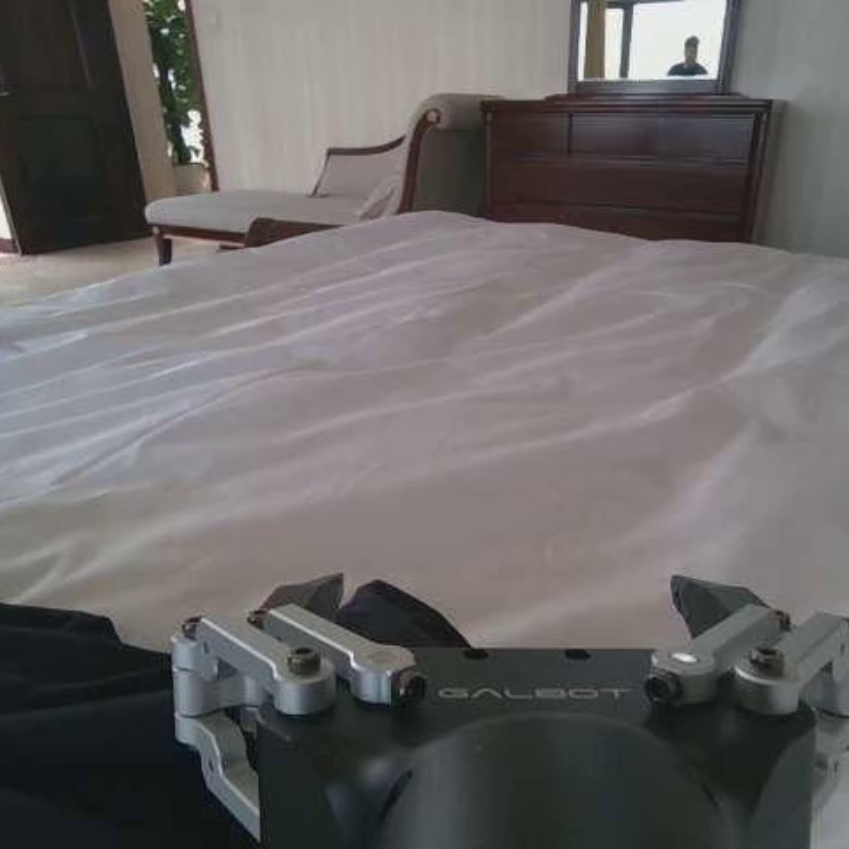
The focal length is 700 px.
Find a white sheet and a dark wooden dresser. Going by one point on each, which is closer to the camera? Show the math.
White sheet: at (517, 423), depth: about 55.3 cm
Dark wooden dresser: at (635, 167), depth: about 266.2 cm
Depths: 55.3 < 266.2
Closer to the camera: white sheet
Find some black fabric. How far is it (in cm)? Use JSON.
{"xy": [50, 747], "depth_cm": 24.1}
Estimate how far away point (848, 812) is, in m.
0.25
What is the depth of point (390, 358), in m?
0.69
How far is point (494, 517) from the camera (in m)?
0.44
